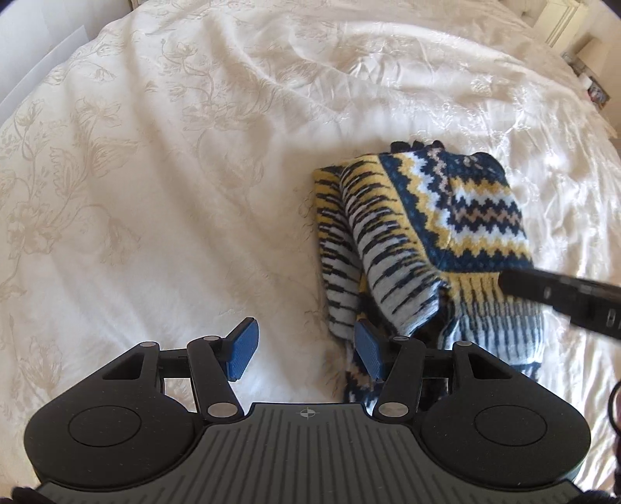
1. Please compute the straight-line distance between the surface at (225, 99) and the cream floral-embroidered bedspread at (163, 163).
around 11.9 centimetres
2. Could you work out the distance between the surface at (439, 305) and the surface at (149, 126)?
around 31.0 centimetres
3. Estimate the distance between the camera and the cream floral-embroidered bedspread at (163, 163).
around 23.5 centimetres
